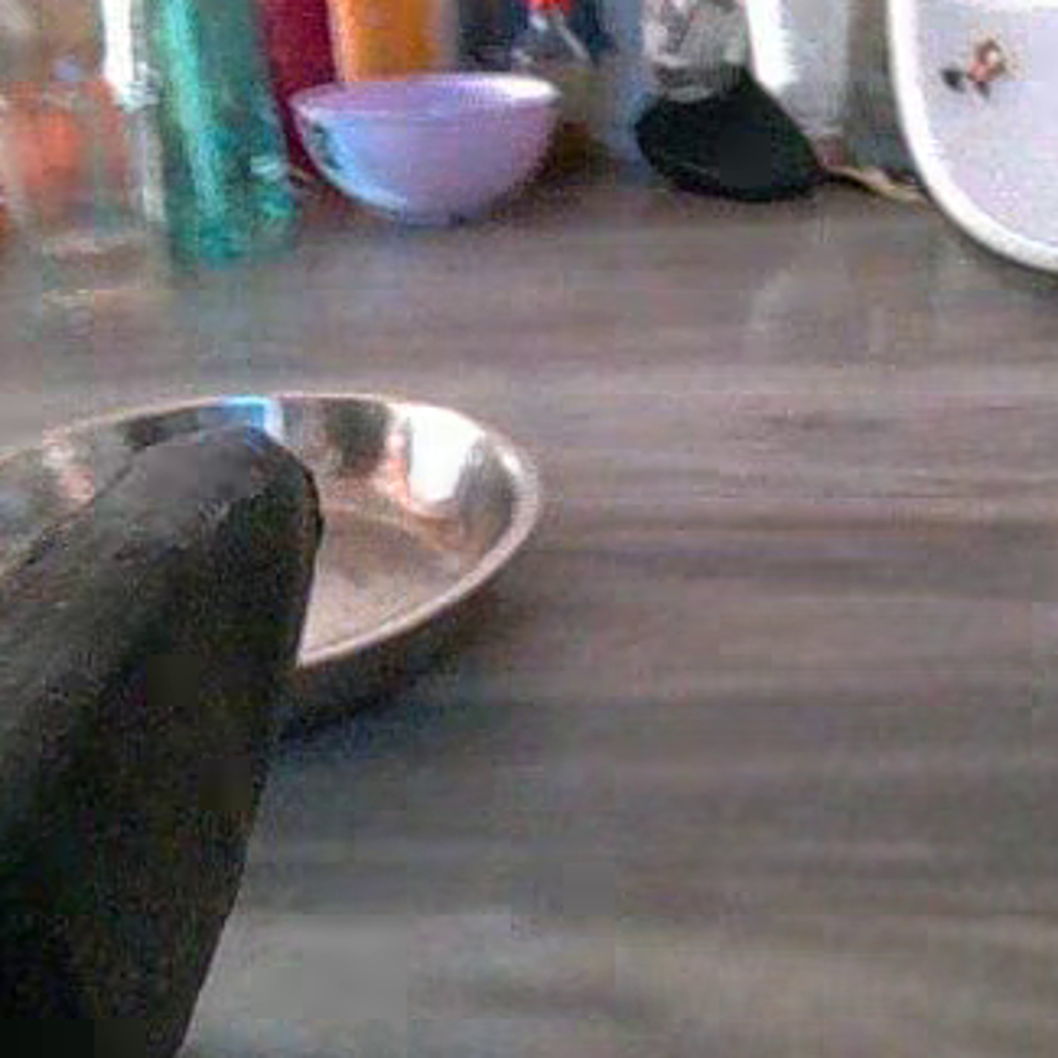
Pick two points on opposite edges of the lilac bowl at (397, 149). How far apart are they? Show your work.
True size ≈ 11.5 cm
Opposite edges: (307, 149), (545, 149)
Apparent size = 545 - 307 = 238 px
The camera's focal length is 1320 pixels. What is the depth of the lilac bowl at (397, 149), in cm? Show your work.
Distance = focal length · true size / apparent size = 1320 · 11.5 / 238 = 63.8 cm
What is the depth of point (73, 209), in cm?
55.5
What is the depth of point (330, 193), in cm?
62.9
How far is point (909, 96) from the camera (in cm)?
52.3
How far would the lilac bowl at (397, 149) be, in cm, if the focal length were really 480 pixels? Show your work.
Distance = focal length · true size / apparent size = 480 · 11.5 / 238 = 23.2 cm
